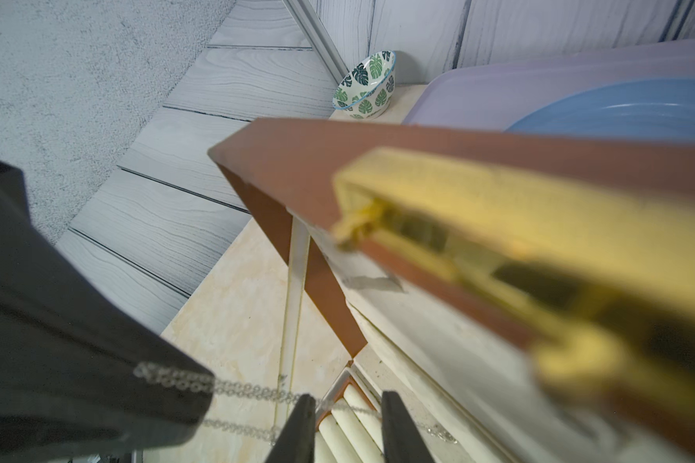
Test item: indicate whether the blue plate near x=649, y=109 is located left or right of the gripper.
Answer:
Hmm, right.
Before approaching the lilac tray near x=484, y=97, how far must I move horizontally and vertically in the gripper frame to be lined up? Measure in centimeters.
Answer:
Move 17.2 centimeters right and 9.8 centimeters up.
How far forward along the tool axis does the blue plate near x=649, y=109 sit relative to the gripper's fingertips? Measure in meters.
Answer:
Estimated 0.172 meters.
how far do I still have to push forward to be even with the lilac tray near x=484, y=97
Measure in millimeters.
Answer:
It's 315 millimeters.
